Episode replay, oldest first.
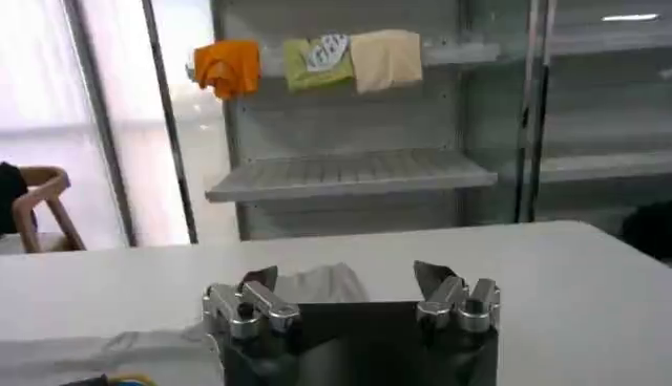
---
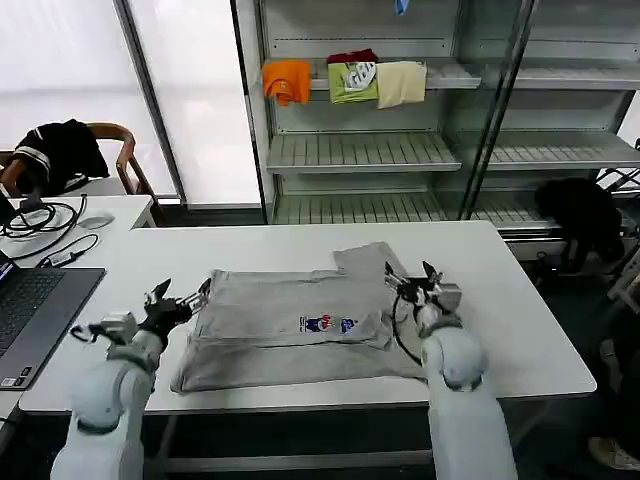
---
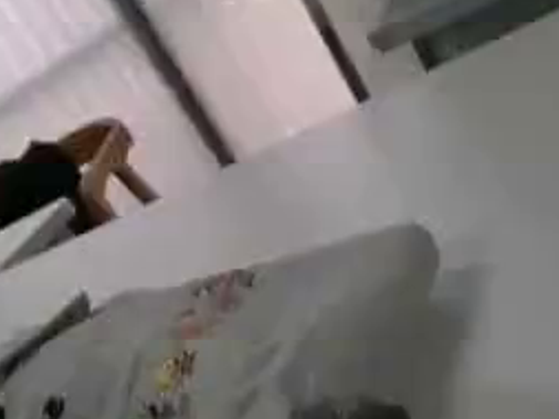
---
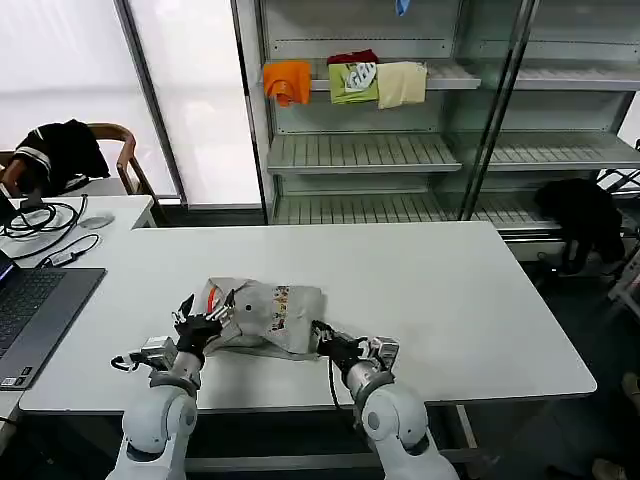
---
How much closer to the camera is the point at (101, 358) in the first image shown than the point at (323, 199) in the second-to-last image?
16.5 centimetres
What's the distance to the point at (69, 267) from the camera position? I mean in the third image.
69.6 centimetres
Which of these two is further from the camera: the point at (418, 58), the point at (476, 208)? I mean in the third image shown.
The point at (418, 58)
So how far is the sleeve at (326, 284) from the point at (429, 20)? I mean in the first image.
123.2 centimetres
